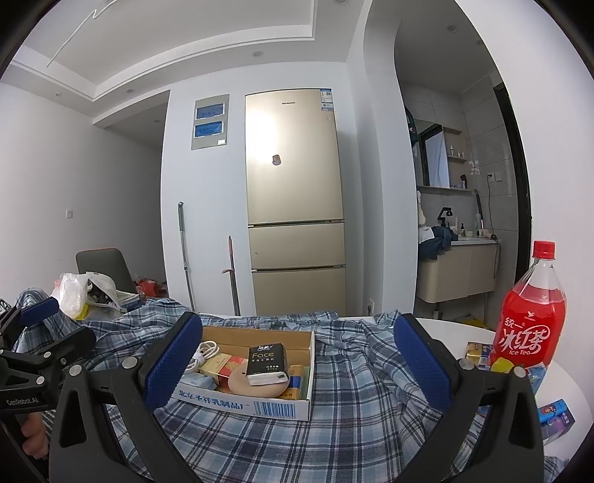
<question>Between the point at <202, 378> and the point at <211, 216>, which is at greater depth? Answer in a sentence.</question>
<answer>Of the point at <202, 378> and the point at <211, 216>, the more distant from the viewpoint is the point at <211, 216>.</answer>
<question>Please compute the straight-line distance between the point at <354, 87> and the black tissue pack at <267, 362>. Answer in a sentence.</question>
<answer>Measured in 3D, the distance from the point at <354, 87> to the black tissue pack at <267, 362> is 194 centimeters.</answer>
<question>Give me the range from the camera to the point at <390, 177>. Answer in a sentence.</question>
<answer>In this image, the depth of the point at <390, 177> is roughly 124 centimeters.</answer>
